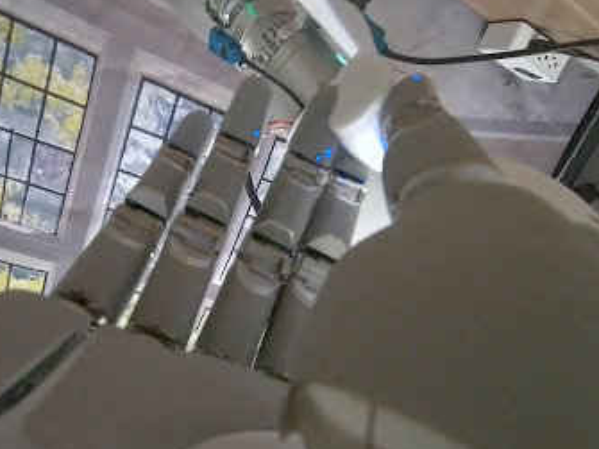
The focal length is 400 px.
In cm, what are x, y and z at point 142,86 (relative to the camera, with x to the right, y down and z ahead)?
(-23.7, -18.9, 58.2)

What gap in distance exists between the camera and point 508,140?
939 mm

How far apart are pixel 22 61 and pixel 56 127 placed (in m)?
0.087

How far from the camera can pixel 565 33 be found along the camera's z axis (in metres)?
0.766

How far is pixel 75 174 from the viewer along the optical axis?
1.921 feet

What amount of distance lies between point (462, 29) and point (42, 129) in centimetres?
73.9

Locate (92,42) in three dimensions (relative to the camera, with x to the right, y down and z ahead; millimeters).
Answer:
(-291, -234, 539)

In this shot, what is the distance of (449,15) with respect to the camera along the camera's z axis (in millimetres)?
789

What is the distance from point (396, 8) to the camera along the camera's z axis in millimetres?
738

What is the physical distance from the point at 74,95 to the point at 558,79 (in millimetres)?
923

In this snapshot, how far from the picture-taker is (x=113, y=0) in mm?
538

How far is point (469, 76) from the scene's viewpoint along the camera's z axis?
0.850 meters

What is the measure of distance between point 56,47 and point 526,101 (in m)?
0.879

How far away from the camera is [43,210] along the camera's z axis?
586 mm

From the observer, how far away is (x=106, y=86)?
0.563 metres

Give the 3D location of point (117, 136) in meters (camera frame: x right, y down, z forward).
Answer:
(-0.283, -0.124, 0.589)
